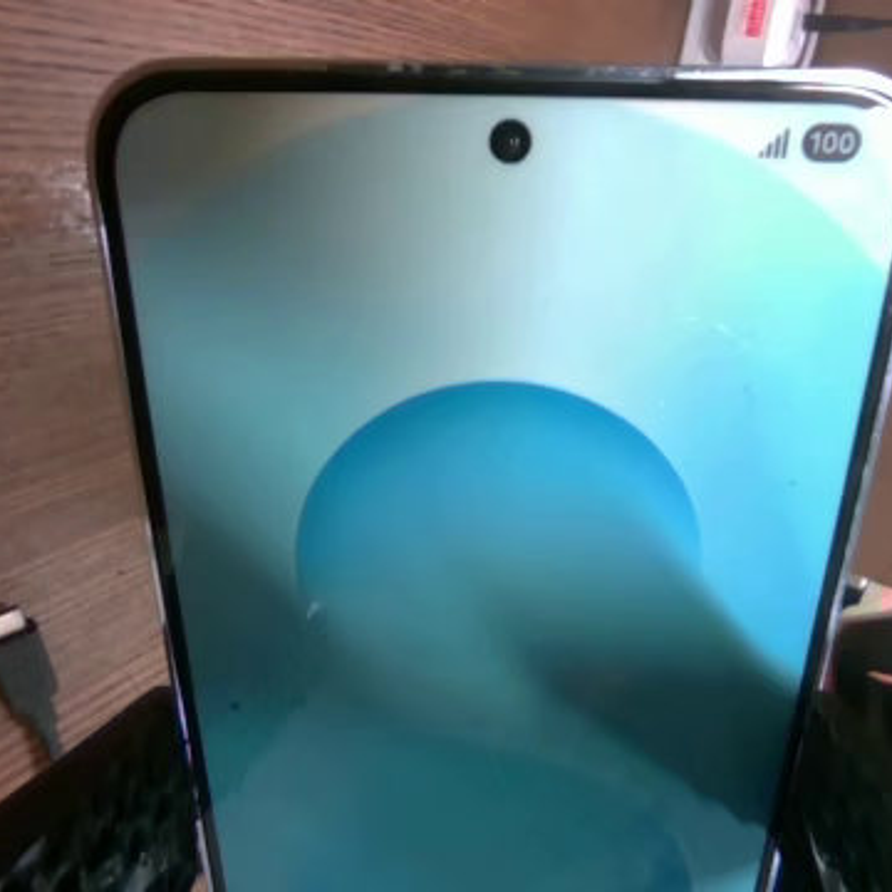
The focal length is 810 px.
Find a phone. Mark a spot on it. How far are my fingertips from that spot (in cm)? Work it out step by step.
Where the fingertips would meet: pixel (479, 732), depth ~ 9.5 cm
Phone: pixel (511, 296), depth ~ 6.9 cm
Ahead = object depth - fingertip depth = 6.9 - 9.5 = -2.6 cm
Right of the fingertips ~ 0.3 cm
Down from the fingertips ~ -4.7 cm
Total distance = sqrt(ahead**2 + right**2 + down**2) = sqrt((-2.6)**2 + 0.3**2 + (-4.7)**2) = 5.4 cm
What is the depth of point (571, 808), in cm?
8.8
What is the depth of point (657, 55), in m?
0.428
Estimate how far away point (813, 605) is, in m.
0.081
